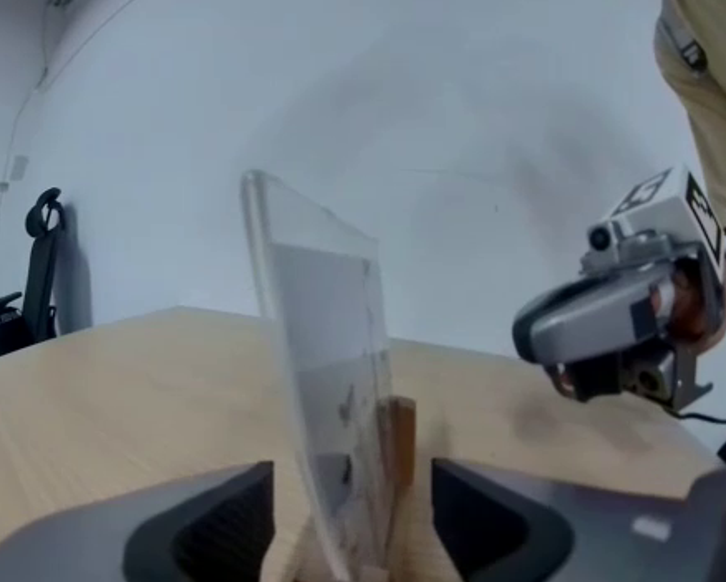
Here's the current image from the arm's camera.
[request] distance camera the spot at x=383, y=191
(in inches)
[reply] 17.1 inches
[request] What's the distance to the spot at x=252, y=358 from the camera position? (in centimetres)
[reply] 30.4 centimetres
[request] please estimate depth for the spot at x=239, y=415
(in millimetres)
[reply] 186 millimetres
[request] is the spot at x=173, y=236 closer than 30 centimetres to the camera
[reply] no
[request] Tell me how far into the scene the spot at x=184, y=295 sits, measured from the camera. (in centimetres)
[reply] 53.3 centimetres
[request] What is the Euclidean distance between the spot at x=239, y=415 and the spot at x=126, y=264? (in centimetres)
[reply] 72.6 centimetres
